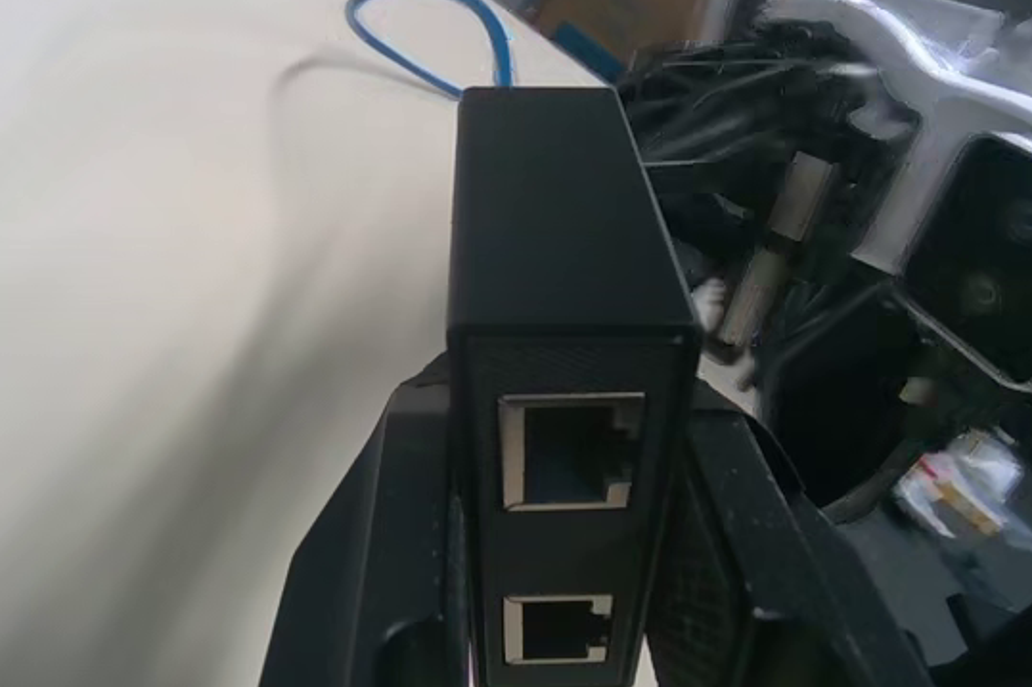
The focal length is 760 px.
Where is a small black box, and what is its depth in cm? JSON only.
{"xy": [575, 335], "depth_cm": 6.3}
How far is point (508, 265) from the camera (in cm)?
7.0
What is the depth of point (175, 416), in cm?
19.9
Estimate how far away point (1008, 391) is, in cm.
16.0
